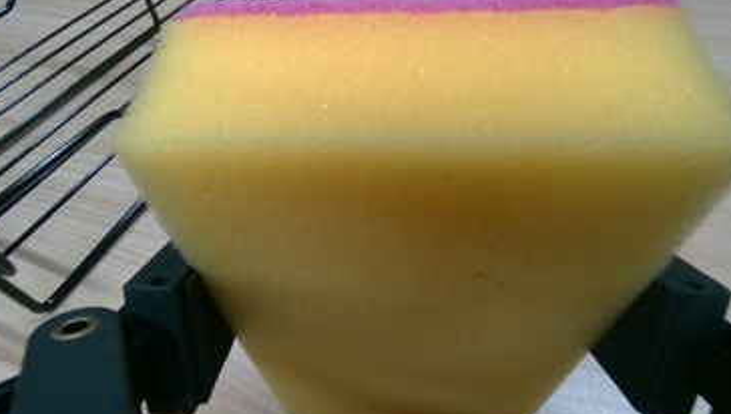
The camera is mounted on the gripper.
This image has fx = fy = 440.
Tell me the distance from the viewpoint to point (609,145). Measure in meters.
About 0.038m
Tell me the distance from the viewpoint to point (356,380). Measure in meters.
About 0.087m
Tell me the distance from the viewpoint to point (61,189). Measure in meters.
About 0.214m
